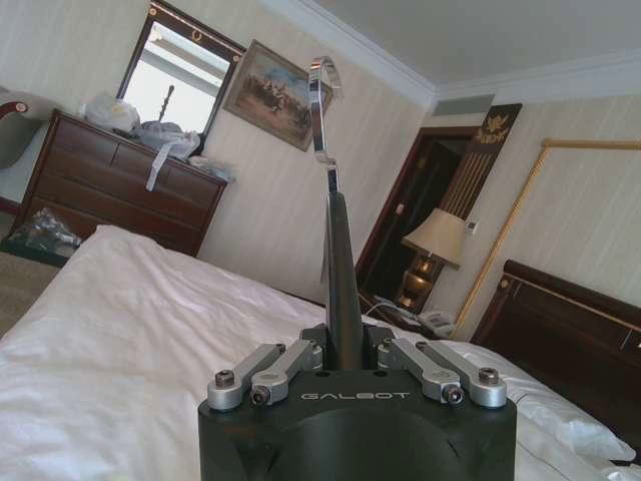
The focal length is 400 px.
Range to pixel 260,31, in feet? Reply in plain English. Answer: In camera coordinates, pixel 260,31 has a depth of 10.7 feet.
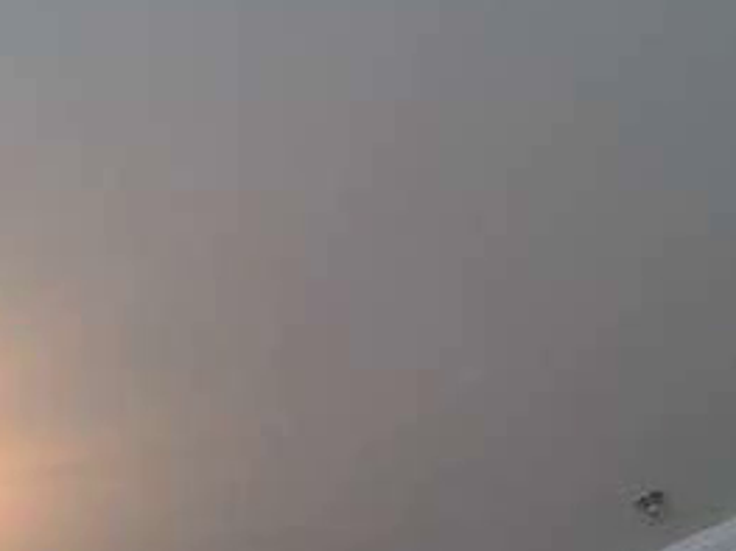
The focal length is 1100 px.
Range to pixel 132,448, in feet? Reply in plain English. Answer: In camera coordinates, pixel 132,448 has a depth of 6.5 feet.
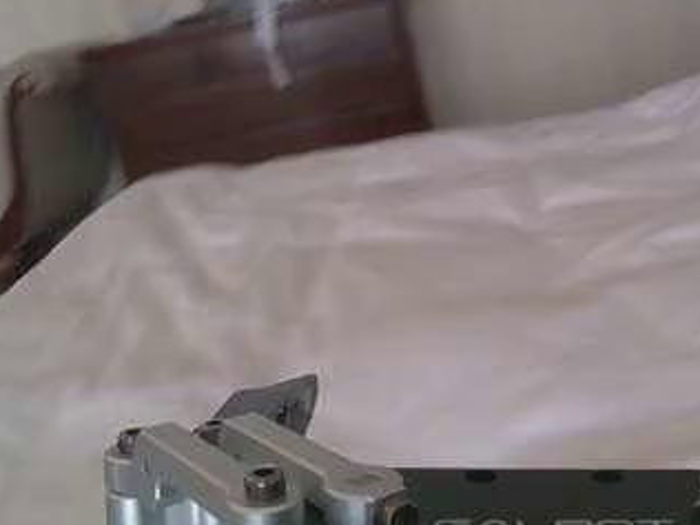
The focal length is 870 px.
Range to pixel 523,333, in feet? Reply in plain English. Answer: In camera coordinates, pixel 523,333 has a depth of 2.5 feet.
